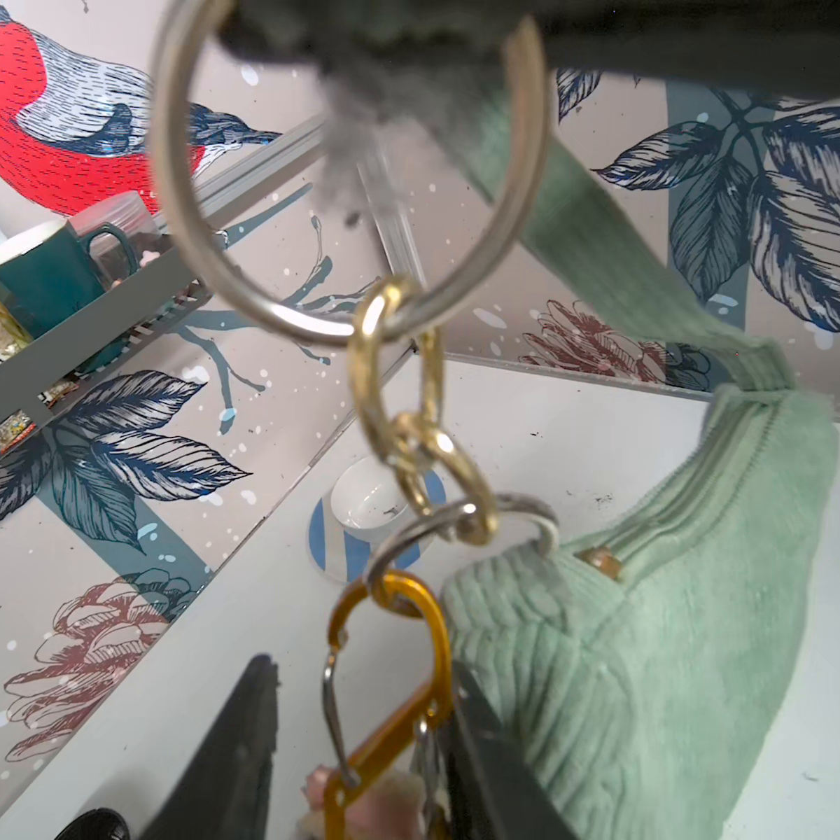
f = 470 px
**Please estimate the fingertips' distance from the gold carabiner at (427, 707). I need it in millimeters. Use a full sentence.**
The gap from the gripper tips to the gold carabiner at (427, 707) is around 14 millimeters.

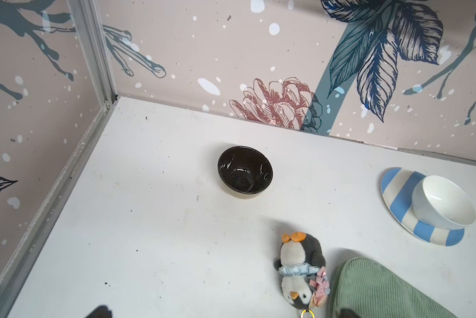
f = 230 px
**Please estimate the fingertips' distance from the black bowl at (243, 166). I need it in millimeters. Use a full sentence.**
The gap from the gripper tips to the black bowl at (243, 166) is around 425 millimeters.

